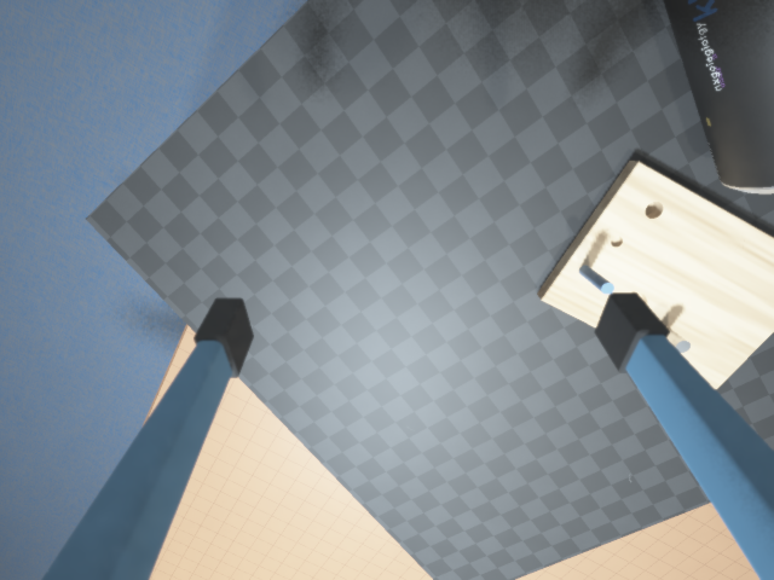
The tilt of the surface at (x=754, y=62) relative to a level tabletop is 59 deg.
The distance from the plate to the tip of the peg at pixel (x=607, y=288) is 1 in.
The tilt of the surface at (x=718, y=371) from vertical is 90 deg.
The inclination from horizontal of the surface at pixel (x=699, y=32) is 81 deg.
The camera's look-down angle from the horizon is 69 deg.
